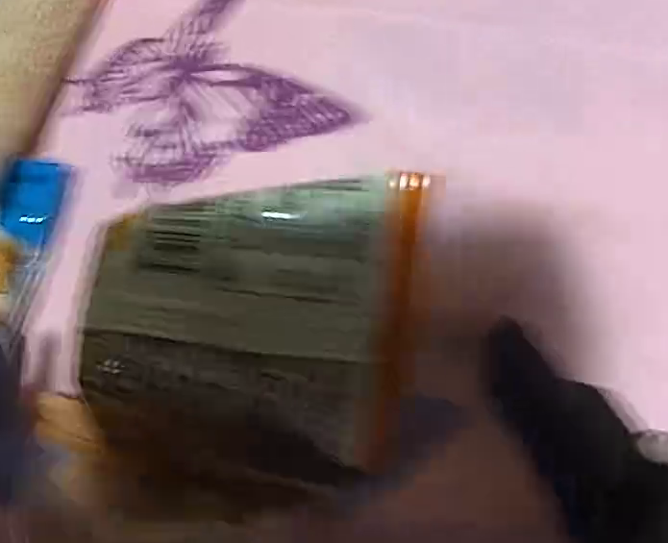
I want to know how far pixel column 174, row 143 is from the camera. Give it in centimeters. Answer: 14.2 cm.
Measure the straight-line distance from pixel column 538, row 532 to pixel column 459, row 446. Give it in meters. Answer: 0.028 m.
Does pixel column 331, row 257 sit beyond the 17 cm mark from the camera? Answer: No.
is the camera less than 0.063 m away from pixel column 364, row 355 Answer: No.
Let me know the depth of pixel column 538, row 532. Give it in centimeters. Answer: 11.4 cm.
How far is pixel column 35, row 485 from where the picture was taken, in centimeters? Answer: 12.2 cm.
